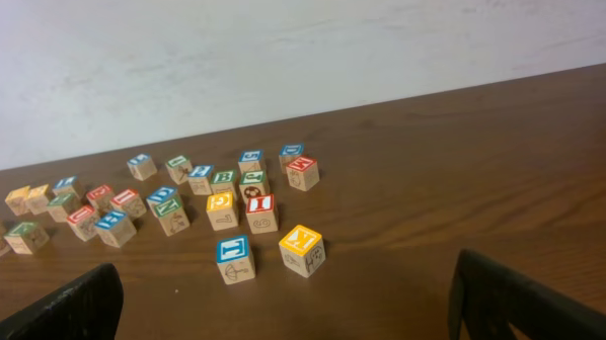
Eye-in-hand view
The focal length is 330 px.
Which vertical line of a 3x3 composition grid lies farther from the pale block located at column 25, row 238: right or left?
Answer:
right
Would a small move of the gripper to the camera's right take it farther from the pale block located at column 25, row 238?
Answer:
yes
